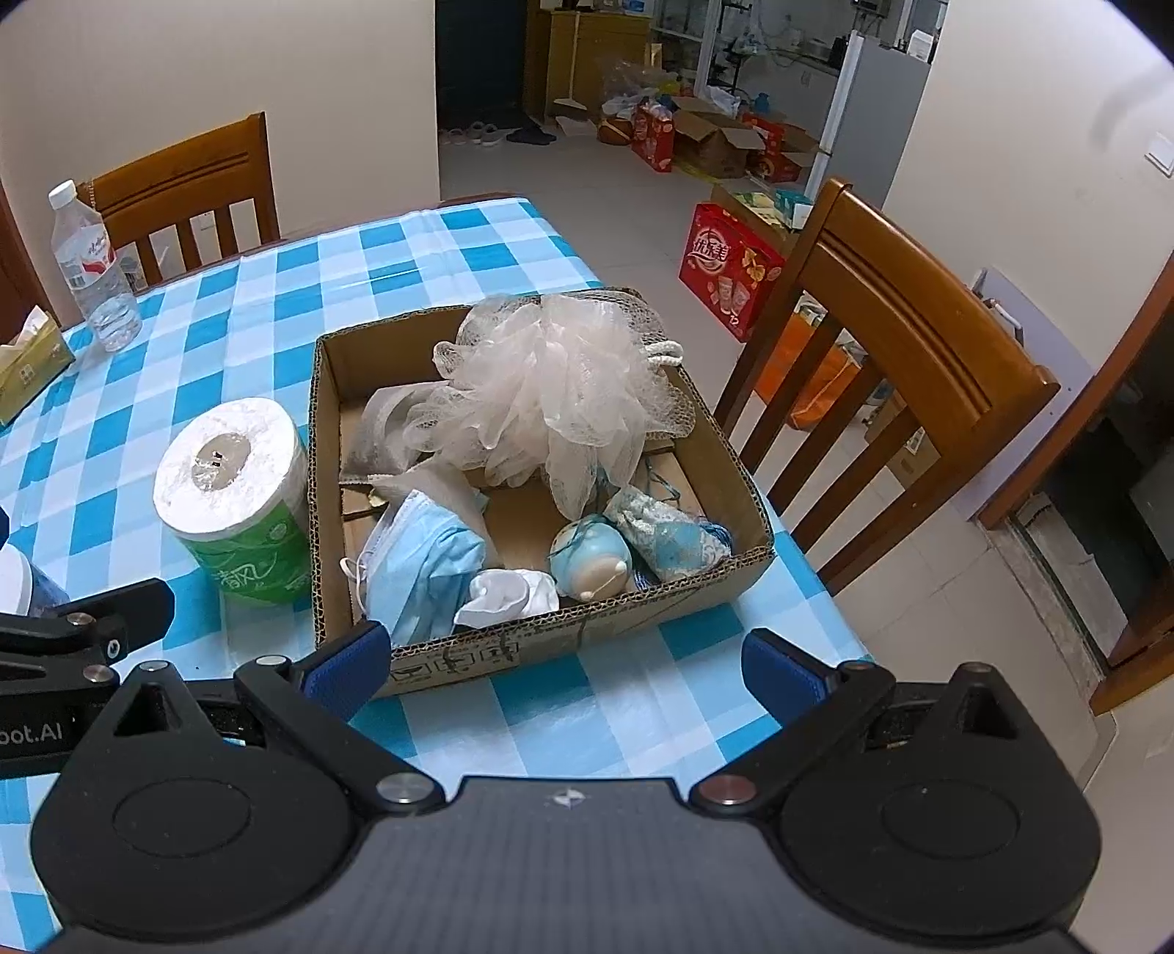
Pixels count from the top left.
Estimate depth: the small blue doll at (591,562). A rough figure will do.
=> 30 centimetres
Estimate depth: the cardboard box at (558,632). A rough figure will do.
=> 28 centimetres
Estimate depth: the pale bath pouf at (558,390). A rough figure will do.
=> 28 centimetres
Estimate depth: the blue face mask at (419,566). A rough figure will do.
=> 27 centimetres
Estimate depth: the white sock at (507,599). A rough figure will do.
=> 25 centimetres
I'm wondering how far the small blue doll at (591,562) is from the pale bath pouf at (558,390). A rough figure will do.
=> 10 centimetres
